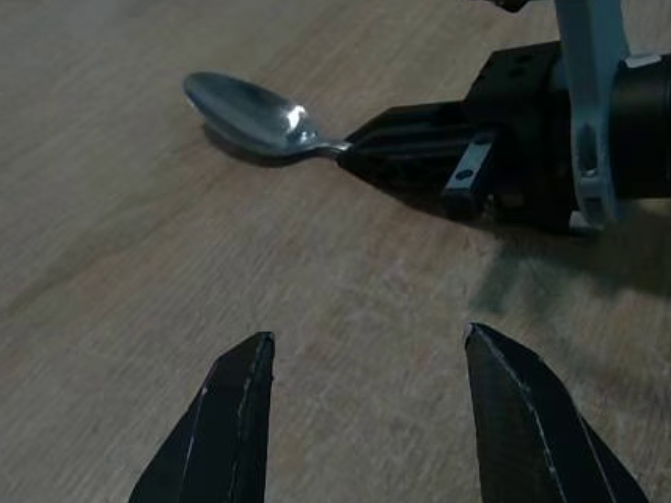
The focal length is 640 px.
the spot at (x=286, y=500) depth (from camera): 19 cm
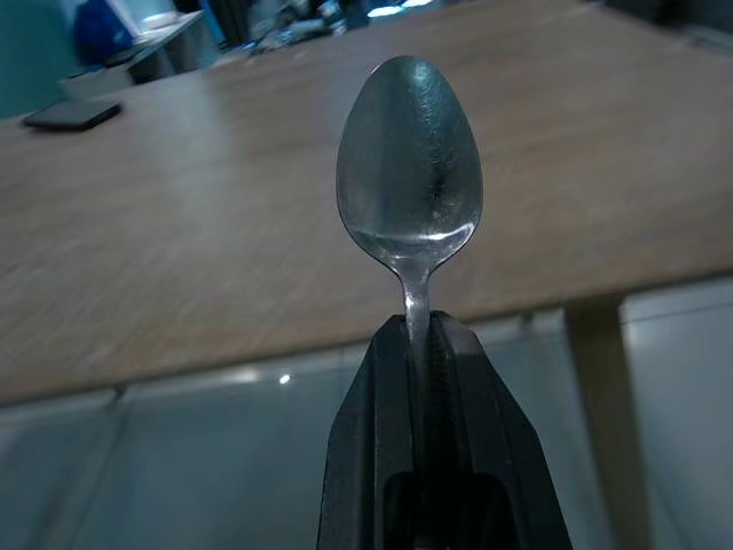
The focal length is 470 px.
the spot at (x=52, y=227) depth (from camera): 38 cm
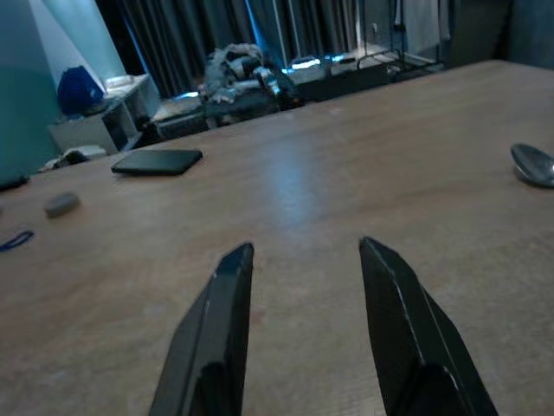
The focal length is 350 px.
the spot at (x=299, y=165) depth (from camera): 48 cm
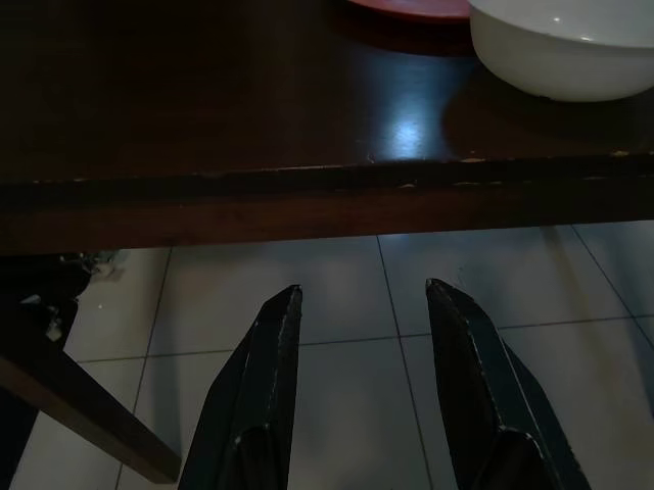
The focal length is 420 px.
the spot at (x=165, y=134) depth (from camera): 26 cm
